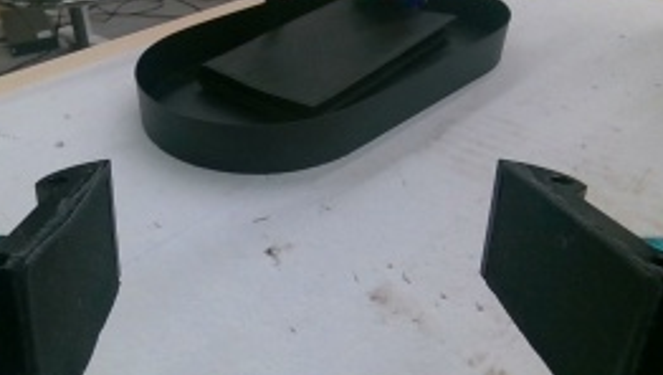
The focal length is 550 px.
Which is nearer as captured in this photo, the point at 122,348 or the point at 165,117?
the point at 122,348

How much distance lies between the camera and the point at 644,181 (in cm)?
30.5

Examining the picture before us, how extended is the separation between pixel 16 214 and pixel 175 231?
0.275ft

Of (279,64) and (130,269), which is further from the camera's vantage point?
(279,64)

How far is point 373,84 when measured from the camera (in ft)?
1.194

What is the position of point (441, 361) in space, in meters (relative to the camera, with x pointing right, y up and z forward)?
(0.039, -0.063, 0.207)

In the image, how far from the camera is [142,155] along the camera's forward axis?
0.301 metres

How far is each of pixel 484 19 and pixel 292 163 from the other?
0.240 m

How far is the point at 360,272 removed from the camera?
23.9 centimetres

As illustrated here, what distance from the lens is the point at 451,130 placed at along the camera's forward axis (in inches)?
13.34

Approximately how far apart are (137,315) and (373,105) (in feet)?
0.553

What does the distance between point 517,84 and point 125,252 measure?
0.923 feet

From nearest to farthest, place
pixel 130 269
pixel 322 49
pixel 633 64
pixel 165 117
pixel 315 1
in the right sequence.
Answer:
1. pixel 130 269
2. pixel 165 117
3. pixel 322 49
4. pixel 633 64
5. pixel 315 1

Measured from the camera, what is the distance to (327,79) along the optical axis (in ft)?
1.123

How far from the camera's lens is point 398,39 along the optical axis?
1.307 feet

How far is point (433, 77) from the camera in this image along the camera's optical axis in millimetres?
347

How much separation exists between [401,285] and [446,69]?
0.171 metres

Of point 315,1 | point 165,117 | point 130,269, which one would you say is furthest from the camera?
point 315,1

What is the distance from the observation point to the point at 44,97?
0.353 metres

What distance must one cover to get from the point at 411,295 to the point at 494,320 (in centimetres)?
3.2

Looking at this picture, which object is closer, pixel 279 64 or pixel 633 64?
pixel 279 64

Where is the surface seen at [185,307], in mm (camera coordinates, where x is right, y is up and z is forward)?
(-59, -49, 217)

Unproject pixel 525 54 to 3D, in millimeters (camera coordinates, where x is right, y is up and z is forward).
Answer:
(141, 99, 432)
